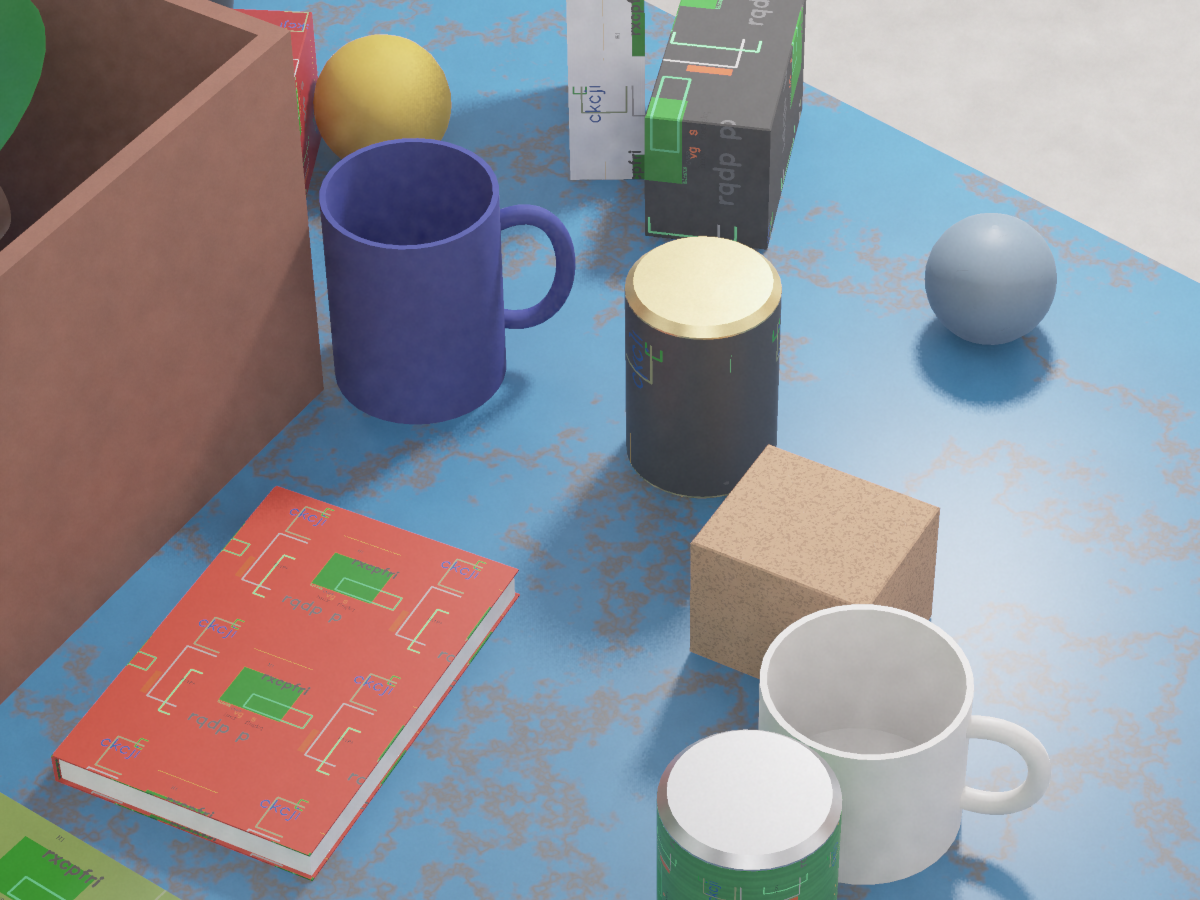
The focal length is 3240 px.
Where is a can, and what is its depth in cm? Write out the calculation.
Position in the image: (701, 364)
Edge pixels: (703, 237), (703, 497)
Size in pixels = 497 - 237 = 260 px
Real size ~ 12.6 cm
Depth = focal length * real size / size in pixels = 3240 * 12.6 / 260 = 157.0 cm
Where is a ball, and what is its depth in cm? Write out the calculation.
Position in the image: (990, 278)
Edge pixels: (925, 279), (1056, 279)
Size in pixels = 1056 - 925 = 131 px
Real size ~ 6.5 cm
Depth = focal length * real size / size in pixels = 3240 * 6.5 / 131 = 160.8 cm
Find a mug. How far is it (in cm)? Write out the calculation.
Position in the image: (886, 707)
Edge pixels: (832, 607), (954, 839)
Size in pixels = sqrt((954 - 832)**2 + (839 - 607)**2) = 262 px
Real size ~ 11.3 cm
Depth = focal length * real size / size in pixels = 3240 * 11.3 / 262 = 139.7 cm
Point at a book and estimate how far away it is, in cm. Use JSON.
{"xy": [288, 681], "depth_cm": 146.6}
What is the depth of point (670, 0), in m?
3.264
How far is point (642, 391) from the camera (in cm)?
154.3
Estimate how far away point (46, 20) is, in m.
1.566
